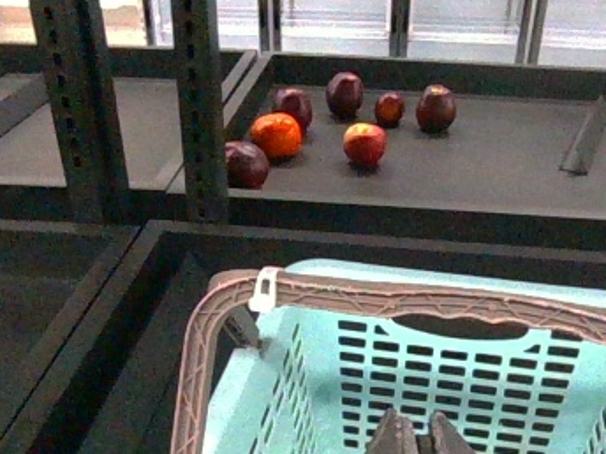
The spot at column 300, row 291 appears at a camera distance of 0.32 metres.
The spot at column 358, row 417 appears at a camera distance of 0.58 metres.
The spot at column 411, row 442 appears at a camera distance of 0.09 metres.
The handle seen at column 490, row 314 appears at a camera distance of 0.31 metres.
